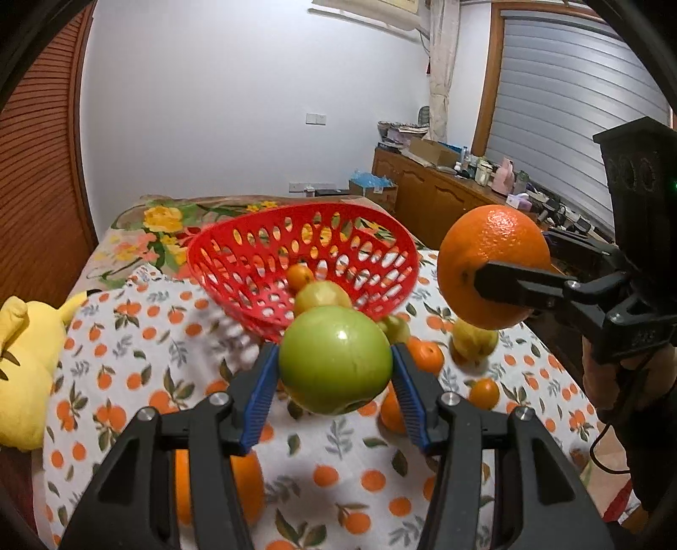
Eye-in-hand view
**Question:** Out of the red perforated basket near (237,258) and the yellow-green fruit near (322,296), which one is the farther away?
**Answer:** The red perforated basket.

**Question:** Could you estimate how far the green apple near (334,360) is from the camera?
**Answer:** 94 millimetres.

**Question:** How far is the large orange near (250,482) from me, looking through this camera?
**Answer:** 117 millimetres.

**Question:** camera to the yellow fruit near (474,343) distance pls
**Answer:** 256 millimetres.

